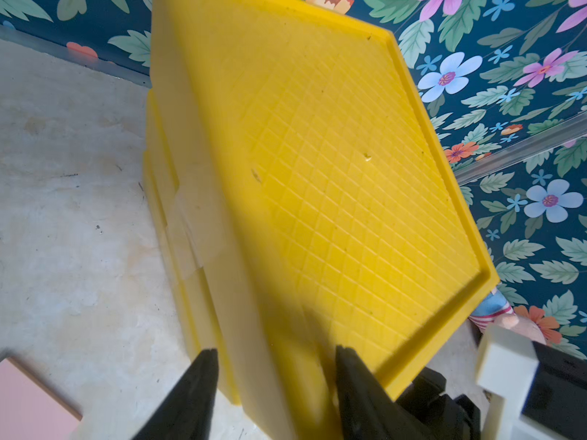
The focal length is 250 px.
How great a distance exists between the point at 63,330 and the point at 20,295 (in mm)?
45

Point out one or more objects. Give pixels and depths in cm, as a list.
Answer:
- drawer (320, 171): 12.5 cm

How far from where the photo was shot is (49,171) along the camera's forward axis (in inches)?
9.35

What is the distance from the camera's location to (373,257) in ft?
0.42

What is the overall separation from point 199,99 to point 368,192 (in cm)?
9.6

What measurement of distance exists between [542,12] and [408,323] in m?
0.45

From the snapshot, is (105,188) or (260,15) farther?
(105,188)

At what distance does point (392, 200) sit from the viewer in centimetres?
15.0

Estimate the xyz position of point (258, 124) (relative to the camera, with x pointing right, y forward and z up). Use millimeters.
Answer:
(-16, 112, 41)

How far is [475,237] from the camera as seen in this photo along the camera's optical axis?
186mm

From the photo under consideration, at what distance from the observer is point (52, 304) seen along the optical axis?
21.1cm

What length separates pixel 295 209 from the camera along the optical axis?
0.11 metres

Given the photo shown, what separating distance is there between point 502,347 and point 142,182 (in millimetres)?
334

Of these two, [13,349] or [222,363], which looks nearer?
[222,363]

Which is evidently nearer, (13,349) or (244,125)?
(244,125)

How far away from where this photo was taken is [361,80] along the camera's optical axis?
0.556 feet

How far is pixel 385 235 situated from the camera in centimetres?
13.7

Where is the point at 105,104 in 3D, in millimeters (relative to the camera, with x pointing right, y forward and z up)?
(-228, 286, 131)
